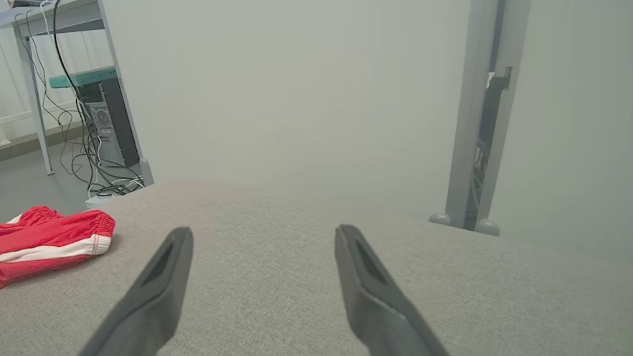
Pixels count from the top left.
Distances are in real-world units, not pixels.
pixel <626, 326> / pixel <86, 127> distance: 191.2 cm
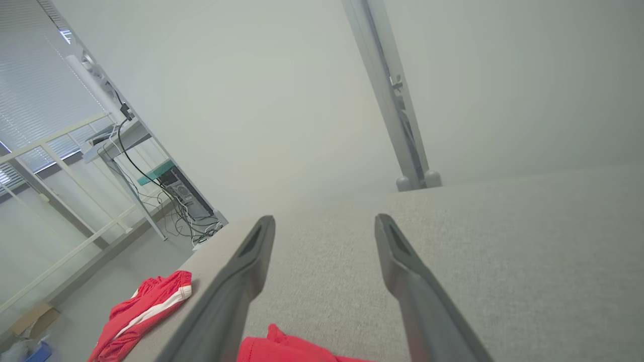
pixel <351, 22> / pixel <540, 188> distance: 45.9 cm
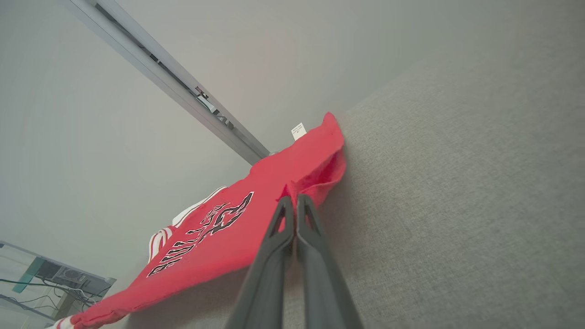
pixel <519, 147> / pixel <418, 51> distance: 46.8 cm
